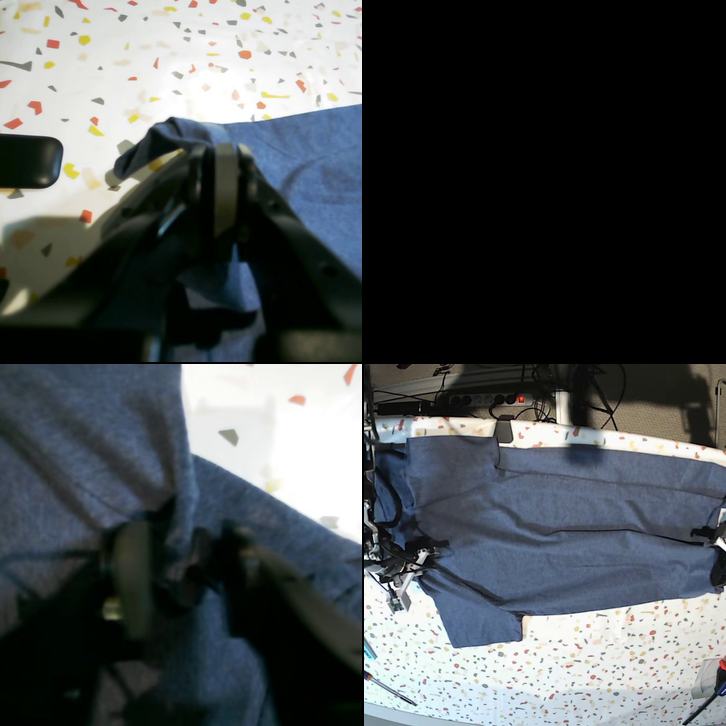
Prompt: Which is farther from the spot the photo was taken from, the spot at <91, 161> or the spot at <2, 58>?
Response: spot at <2, 58>

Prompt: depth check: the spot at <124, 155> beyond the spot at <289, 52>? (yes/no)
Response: no

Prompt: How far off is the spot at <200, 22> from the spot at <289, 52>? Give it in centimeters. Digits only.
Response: 9.5

